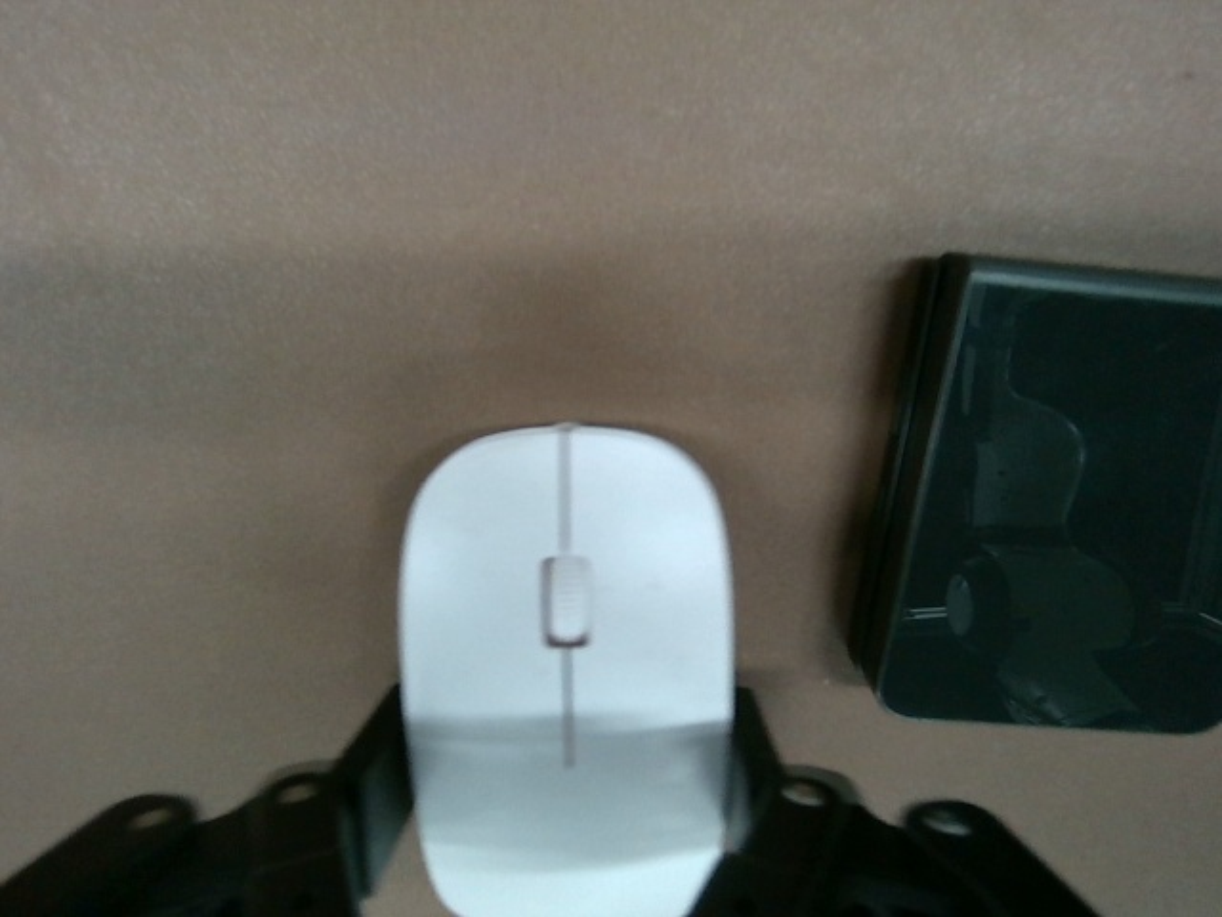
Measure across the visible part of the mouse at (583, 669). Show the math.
Physical span ≈ 5.8 cm
Edges: (403, 669), (732, 669)
Span in the image = 732 − 403 = 329 px
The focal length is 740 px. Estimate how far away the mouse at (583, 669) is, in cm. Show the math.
Distance from the camera = focal length × physical span / span in the image = 740 × 5.8 / 329 = 13.0 cm
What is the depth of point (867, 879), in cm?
10.3
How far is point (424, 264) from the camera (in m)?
0.13
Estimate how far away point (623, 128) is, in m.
0.12
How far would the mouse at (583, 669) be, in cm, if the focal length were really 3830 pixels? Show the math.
Distance from the camera = focal length × physical span / span in the image = 3830 × 5.8 / 329 = 67.5 cm
